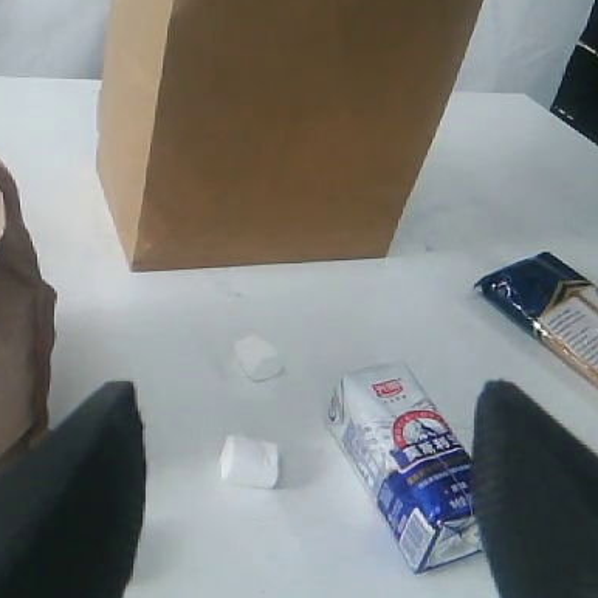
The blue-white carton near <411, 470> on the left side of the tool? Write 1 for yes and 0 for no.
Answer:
0
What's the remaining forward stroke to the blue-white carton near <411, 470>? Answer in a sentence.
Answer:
In the gripper's forward direction, the gap from the tips to the blue-white carton near <411, 470> measures 8.7 in.
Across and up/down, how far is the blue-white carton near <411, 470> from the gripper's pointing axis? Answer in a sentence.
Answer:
The in-plane displacement from the gripper axis to the blue-white carton near <411, 470> amounts to 2.1 in right and 7.0 in down.
